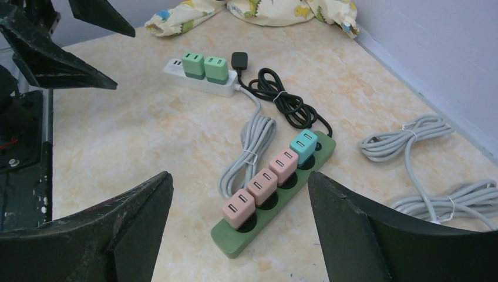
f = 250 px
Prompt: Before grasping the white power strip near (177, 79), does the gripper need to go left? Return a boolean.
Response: true

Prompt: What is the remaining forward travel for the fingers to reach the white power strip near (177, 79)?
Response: 373 millimeters

